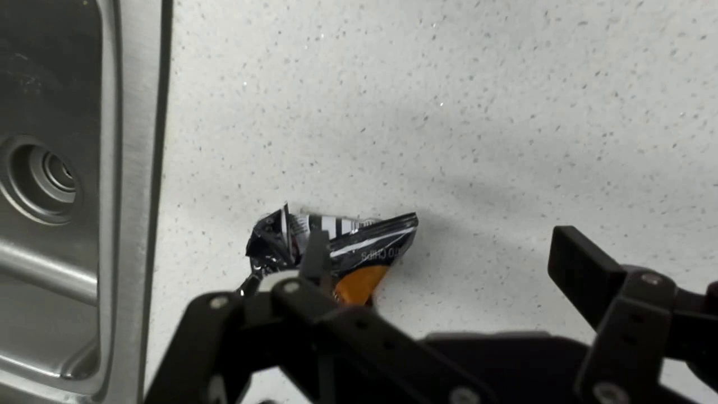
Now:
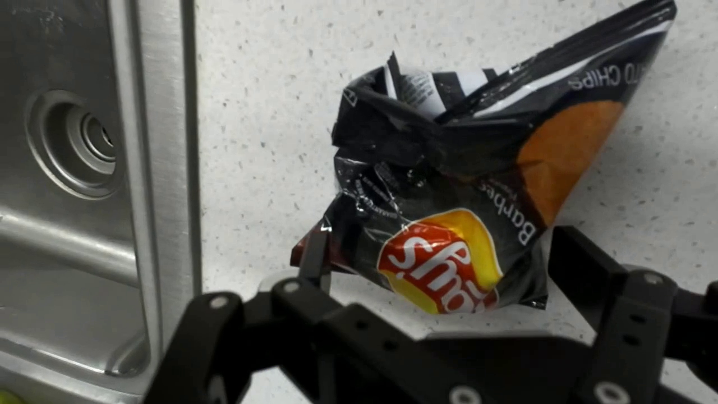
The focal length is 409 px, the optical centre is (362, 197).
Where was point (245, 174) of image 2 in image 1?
[190, 249]
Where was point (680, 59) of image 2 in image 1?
[445, 223]
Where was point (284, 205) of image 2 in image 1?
[215, 271]
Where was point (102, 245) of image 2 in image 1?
[55, 264]
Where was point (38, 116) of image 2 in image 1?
[6, 152]
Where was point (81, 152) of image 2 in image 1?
[41, 182]
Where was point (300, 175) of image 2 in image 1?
[228, 254]
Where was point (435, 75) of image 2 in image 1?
[310, 218]
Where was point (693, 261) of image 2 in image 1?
[460, 327]
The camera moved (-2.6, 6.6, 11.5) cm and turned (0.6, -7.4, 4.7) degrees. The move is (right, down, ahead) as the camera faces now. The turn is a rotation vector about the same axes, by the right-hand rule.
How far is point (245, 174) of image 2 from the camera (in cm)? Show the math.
In image 1: (190, 249)
Lens distortion: small
Without the rotation = (190, 249) rotated by (-0.6, 7.4, -4.7) degrees = (254, 262)
Parallax in y = 262 − 174 = 88 px
Pixels from centre = 262 − 197 = 65 px
Depth = (focal length × move down − pixels from centre × move ahead) ÷ parallax = (409 × 6.6 − 65 × 11.5) ÷ 88 = (2699.4 − 747.5) ÷ 88 = 1951.9 ÷ 88 = 22.2 cm
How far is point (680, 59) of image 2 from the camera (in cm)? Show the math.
In image 1: (445, 223)
Lens distortion: small
Without the rotation = (445, 223) rotated by (-0.6, 7.4, -4.7) degrees = (504, 219)
Parallax in x = 504 − 680 = -176 px
Pixels from centre = 504 − 362 = 142 px
Depth = (focal length × move right − pixels from centre × move ahead) ÷ parallax = (409 × (-2.6) − 142 × 11.5) ÷ (-176) = (-1063.4 − 1633) ÷ (-176) = -2696.4 ÷ (-176) = 15.3 cm
